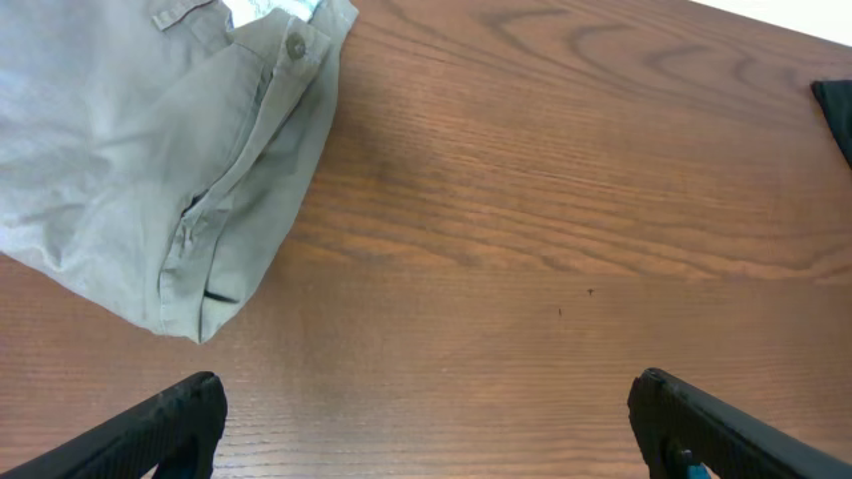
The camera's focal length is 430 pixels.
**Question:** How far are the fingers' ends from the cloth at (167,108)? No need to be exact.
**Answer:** The fingertips are 0.28 meters from the cloth at (167,108).

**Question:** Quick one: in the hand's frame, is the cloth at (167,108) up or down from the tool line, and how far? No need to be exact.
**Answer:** The gripper's vertical error to the cloth at (167,108), expressed in its own frame, is 0.03 meters up.

